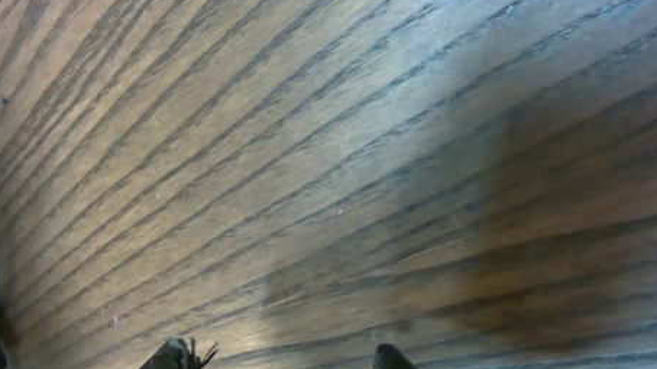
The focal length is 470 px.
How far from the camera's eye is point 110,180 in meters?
0.14

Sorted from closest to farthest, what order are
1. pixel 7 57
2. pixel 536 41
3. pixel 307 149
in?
pixel 536 41 < pixel 307 149 < pixel 7 57

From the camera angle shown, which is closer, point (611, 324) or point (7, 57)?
point (611, 324)

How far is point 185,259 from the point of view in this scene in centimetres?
13.5

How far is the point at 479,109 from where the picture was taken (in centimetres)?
9.8

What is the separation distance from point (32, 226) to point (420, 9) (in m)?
0.15

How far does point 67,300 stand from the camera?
0.16 meters

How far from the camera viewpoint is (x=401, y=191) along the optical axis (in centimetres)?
10.7

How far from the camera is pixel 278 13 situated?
0.365 feet

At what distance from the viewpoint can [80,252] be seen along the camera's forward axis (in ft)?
0.51

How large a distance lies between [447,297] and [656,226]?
0.134ft

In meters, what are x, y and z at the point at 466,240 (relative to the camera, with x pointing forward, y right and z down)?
(0.103, 0.029, 0.012)

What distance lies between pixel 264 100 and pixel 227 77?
1.2 cm

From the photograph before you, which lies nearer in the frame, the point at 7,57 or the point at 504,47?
the point at 504,47

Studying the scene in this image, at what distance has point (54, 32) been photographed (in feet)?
0.47

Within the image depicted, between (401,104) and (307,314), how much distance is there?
0.191 feet

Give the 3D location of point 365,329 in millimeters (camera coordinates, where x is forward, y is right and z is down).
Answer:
(116, 9, 36)

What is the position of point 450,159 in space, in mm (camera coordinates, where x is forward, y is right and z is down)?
(101, 26, -5)

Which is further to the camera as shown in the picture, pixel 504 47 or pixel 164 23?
pixel 164 23

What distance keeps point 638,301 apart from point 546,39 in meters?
0.05

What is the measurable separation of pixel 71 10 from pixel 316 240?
10.3cm

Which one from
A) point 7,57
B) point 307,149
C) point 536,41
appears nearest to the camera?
point 536,41

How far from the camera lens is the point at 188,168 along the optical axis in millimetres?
129
